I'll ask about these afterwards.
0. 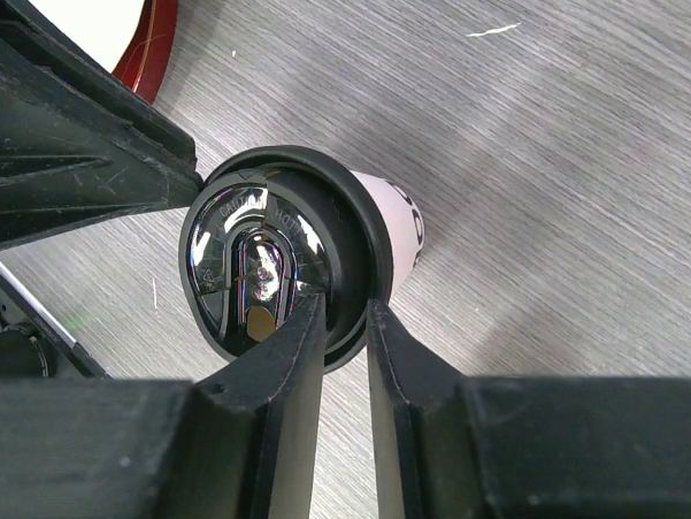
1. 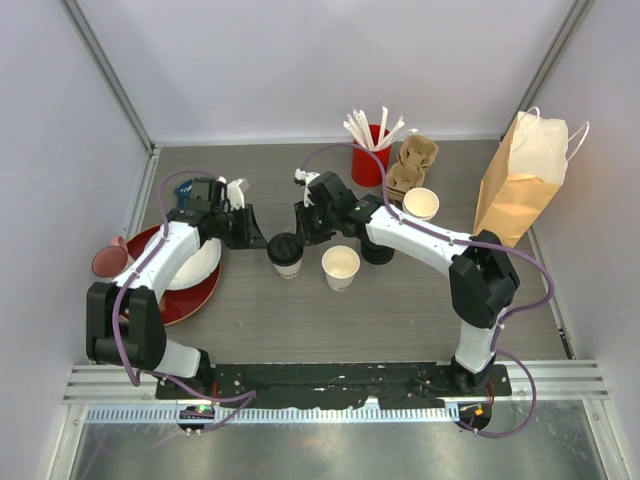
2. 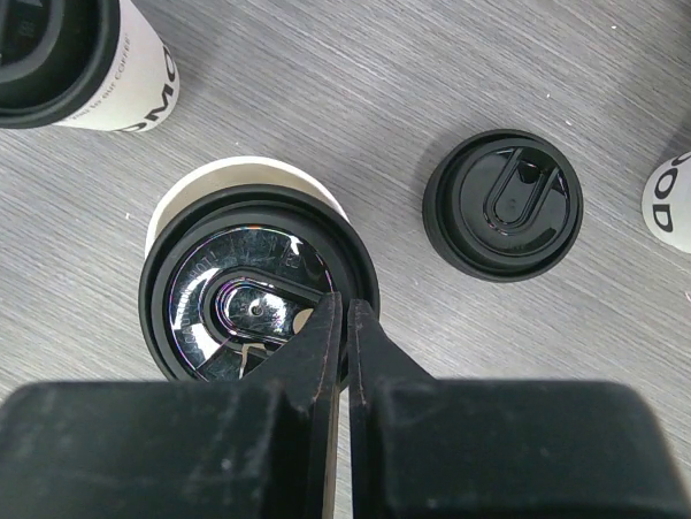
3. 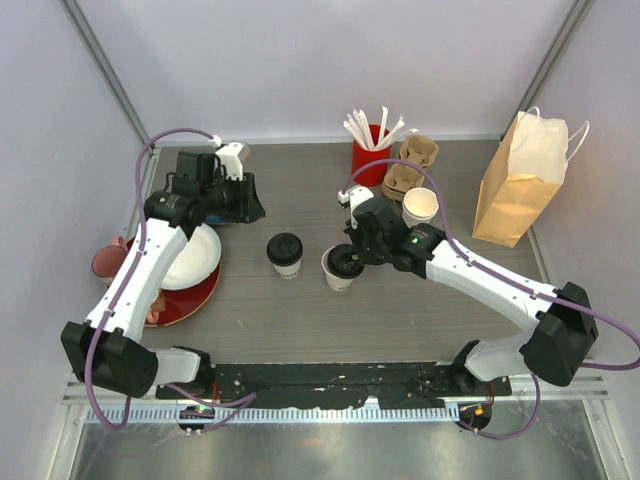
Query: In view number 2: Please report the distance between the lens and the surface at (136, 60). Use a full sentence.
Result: Along the camera's viewing axis, the surface at (136, 60) is 20.8 centimeters out.
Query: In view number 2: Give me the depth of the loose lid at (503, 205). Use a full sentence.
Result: Relative to the camera, the loose lid at (503, 205) sits at a depth of 24.9 centimeters.
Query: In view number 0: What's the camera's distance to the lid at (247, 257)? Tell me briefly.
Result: The lid at (247, 257) sits 16.2 centimeters from the camera.
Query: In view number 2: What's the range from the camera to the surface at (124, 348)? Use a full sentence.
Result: Along the camera's viewing axis, the surface at (124, 348) is 30.1 centimeters out.
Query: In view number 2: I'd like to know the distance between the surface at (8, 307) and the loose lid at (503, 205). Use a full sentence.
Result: As the crow flies, the surface at (8, 307) to the loose lid at (503, 205) is 32.0 centimeters.
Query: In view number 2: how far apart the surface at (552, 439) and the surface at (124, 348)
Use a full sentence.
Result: The surface at (552, 439) and the surface at (124, 348) are 31.8 centimeters apart.
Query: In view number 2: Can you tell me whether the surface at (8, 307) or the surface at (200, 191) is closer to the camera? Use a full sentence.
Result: Of the surface at (200, 191) and the surface at (8, 307), the one nearer the lens is the surface at (200, 191).
